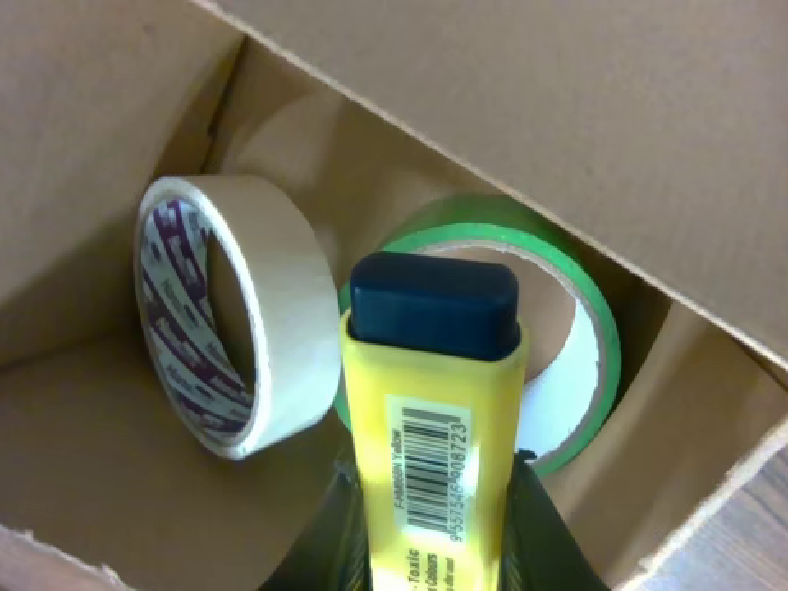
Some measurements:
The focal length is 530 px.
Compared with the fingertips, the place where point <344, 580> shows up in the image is lower.
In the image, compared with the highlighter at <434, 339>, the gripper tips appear lower.
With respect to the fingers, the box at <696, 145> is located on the right.
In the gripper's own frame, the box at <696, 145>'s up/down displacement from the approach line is 5.4 centimeters up.
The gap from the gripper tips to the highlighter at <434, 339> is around 4.0 centimeters.
